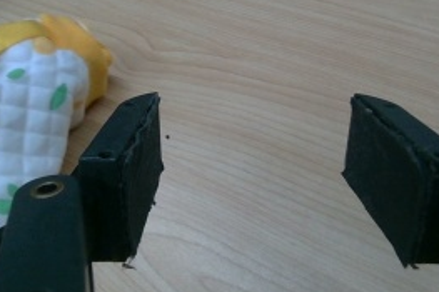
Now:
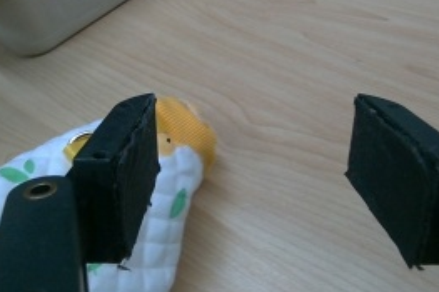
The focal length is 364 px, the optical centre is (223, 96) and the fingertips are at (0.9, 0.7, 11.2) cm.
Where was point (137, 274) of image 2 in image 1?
[16, 158]
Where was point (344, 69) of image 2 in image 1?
out of view
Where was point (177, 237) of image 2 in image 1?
[61, 130]
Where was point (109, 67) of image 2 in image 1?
[19, 15]
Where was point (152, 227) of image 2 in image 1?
[32, 118]
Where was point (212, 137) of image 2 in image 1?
[107, 54]
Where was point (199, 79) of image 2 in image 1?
[108, 18]
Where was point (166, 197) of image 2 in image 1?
[44, 90]
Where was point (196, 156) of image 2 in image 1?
[80, 59]
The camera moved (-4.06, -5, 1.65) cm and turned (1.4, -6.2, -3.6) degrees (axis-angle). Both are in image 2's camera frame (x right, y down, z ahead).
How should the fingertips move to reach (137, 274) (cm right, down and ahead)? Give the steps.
Match in image 1: (16, 158)
Lens distortion: small
Without the rotation = (16, 158) rotated by (-1.4, 6.2, 3.6) degrees = (61, 152)
Shift in y = 152 − 274 = -122 px
Pixels from centre = 152 − 96 = 56 px
Depth = (focal length × move down − pixels from centre × move ahead) / shift = (364 × (-5) − 56 × 1.65) / (-122) = (-1820 − 92.4) / (-122) = -1912.4 / (-122) = 15.7 cm
Right of the camera = (x − centre x) × depth / focal length = (137 − 223) × 15.7 / 364 = -3.7 cm
Down from the camera = (y − centre y) × depth / focal length = (274 − 96) × 15.7 / 364 = 7.7 cm
From the fingertips = (right, down, depth) − fingertips = (-3.7, 7.7, 15.7) − (0.9, 0.7, 11.2) = (-4.6, 7.0, 4.5) cm
Between the fingers? no
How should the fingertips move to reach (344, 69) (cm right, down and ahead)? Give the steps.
Match in image 1: out of view, so can't triangulate
Depth ≈ 28.5 cm
Right of the camera = (x − centre x) × depth / focal length = (344 − 223) × 28.5 / 364 = 9.5 cm
Down from the camera = (y − centre y) × depth / focal length = (69 − 96) × 28.5 / 364 = -2.1 cm
From the fingertips = (right, down, depth) − fingertips = (9.5, -2.1, 28.5) − (0.9, 0.7, 11.2) = (8.6, -2.8, 17.3) cm
Between the fingers? no
